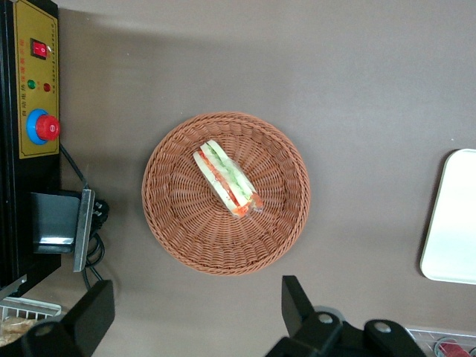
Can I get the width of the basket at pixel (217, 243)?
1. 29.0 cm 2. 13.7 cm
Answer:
1
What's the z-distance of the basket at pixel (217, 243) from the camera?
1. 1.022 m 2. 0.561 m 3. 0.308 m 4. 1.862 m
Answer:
2
